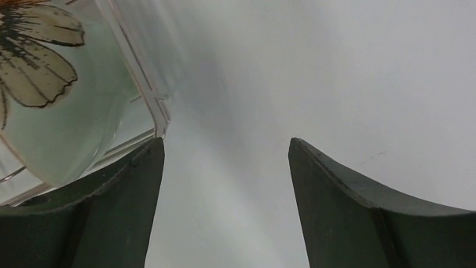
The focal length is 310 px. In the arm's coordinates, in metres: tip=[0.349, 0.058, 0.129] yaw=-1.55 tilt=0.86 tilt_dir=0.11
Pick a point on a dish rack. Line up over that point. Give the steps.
Dish rack: pixel (3, 181)
Going straight down, the gripper lands at: (241, 126)
Gap right in the image: about -0.220 m
Gap up in the image: about -0.052 m
Image right, in the arm's axes = (cos(yaw), sin(yaw)) = (cos(-1.55), sin(-1.55)) = (0.021, -1.000)
Image up, in the arm's axes = (-sin(yaw), cos(yaw)) = (1.000, 0.021)
Move = gap right * image right + gap up * image up = -0.220 * (0.021, -1.000) + (-0.052) * (1.000, 0.021) = (-0.057, 0.219) m
Target = tip + move = (0.349, 0.058) + (-0.057, 0.219) = (0.292, 0.277) m
Distance to move = sqrt((-0.057)^2 + 0.219^2) = 0.226 m
Lined up already (within 0.02 m)? 0.226 >= 0.02, so no
